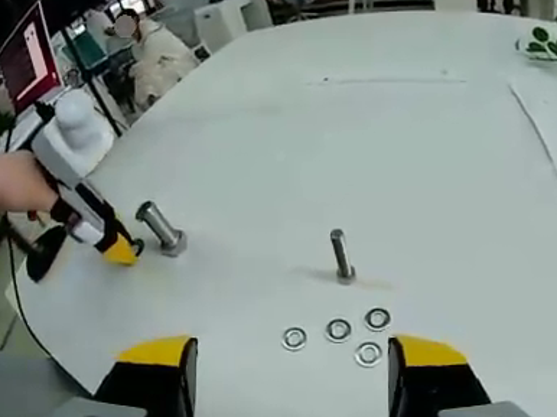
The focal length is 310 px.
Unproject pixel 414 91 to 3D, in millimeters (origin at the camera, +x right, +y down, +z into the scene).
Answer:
(216, -186, 425)

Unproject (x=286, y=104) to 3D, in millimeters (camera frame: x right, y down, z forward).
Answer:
(14, -179, 504)

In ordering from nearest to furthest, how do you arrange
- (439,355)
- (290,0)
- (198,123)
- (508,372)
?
1. (439,355)
2. (508,372)
3. (198,123)
4. (290,0)

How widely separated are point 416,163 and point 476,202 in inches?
3.39

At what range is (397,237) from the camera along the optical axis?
0.856 ft

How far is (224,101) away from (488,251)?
0.549 metres

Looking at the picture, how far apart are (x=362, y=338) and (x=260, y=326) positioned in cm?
8.5

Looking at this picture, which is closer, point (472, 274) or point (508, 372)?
point (508, 372)

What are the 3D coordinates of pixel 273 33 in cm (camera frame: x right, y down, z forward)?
(-1.9, -62.0, 95.7)

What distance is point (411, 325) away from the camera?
20.3 centimetres

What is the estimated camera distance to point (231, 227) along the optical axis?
0.334m

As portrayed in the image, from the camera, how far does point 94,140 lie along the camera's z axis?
0.244 m

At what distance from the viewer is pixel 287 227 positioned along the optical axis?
0.310 m

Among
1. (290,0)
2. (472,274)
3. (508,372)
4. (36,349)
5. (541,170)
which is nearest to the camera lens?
(508,372)

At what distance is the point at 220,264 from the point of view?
301 mm

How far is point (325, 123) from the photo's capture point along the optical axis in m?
0.427

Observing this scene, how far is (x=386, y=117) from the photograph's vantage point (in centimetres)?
39.5

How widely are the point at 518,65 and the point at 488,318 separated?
535mm

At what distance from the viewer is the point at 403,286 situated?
228 millimetres

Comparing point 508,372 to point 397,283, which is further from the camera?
point 397,283

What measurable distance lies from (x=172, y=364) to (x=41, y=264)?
0.482m

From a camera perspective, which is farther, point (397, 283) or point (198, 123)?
point (198, 123)

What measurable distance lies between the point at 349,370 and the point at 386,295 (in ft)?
0.221
